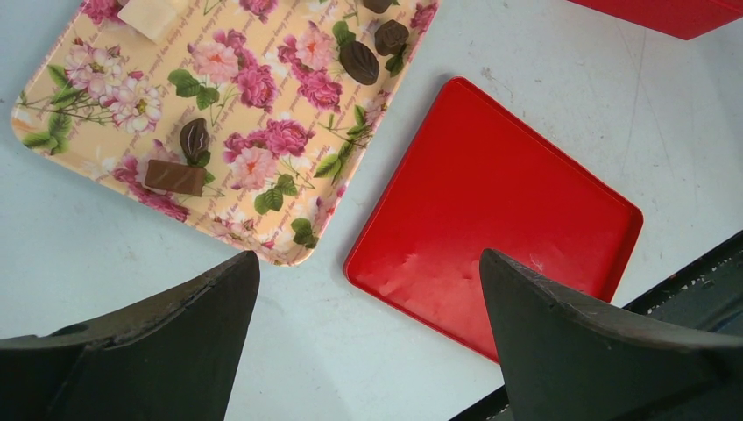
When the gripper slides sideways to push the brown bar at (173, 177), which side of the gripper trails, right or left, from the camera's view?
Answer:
right
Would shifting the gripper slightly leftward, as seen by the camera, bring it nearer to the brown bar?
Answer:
yes
